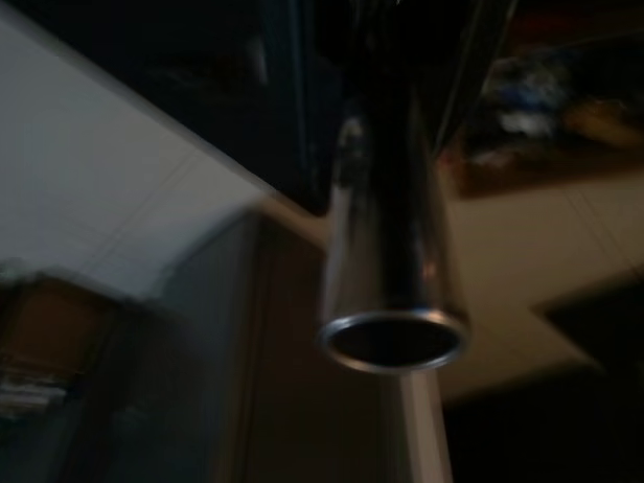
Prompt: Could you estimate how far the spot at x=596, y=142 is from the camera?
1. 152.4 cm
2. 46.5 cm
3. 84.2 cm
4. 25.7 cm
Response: 3.

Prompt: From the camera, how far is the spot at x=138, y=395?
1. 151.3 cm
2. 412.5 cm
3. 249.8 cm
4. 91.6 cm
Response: 4.

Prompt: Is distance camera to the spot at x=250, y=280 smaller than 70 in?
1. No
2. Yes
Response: 2.

